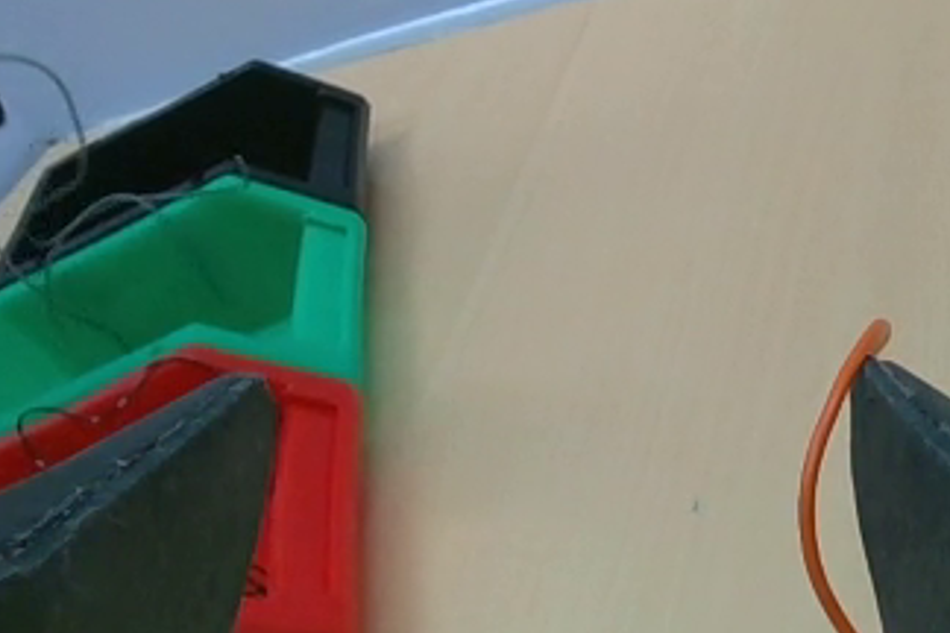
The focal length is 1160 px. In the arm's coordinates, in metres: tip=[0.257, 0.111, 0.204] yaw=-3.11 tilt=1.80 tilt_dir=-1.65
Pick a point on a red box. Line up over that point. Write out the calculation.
Red box: at (303, 611)
Spot straight below the gripper: below the image
Error right in the image ≈ -0.160 m
Error up in the image ≈ 0.115 m
Image right, in the arm's axes = (cos(yaw), sin(yaw)) = (cos(-3.11), sin(-3.11)) = (-1.000, -0.032)
Image up, in the arm's axes = (-sin(yaw), cos(yaw)) = (0.032, -1.000)
Move = error right × image right + error up × image up = -0.160 × (-1.000, -0.032) + 0.115 × (0.032, -1.000) = (0.164, -0.110) m
Target = tip + move = (0.257, 0.111) + (0.164, -0.110) = (0.421, 0.001) m
Length of the move = √(0.164² + (-0.110)²) = 0.197 m
Lined up already (within 0.02 m)? 0.197 ≥ 0.02, so no
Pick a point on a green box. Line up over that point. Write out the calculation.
Green box: at (250, 268)
Spot straight below the gripper: below the image
Error right in the image ≈ -0.237 m
Error up in the image ≈ 0.328 m
Image right, in the arm's axes = (cos(yaw), sin(yaw)) = (cos(-3.11), sin(-3.11)) = (-1.000, -0.032)
Image up, in the arm's axes = (-sin(yaw), cos(yaw)) = (0.032, -1.000)
Move = error right × image right + error up × image up = -0.237 × (-1.000, -0.032) + 0.328 × (0.032, -1.000) = (0.247, -0.320) m
Target = tip + move = (0.257, 0.111) + (0.247, -0.320) = (0.504, -0.209) m
Length of the move = √(0.247² + (-0.320)²) = 0.404 m
Lined up already (within 0.02 m)? 0.404 ≥ 0.02, so no
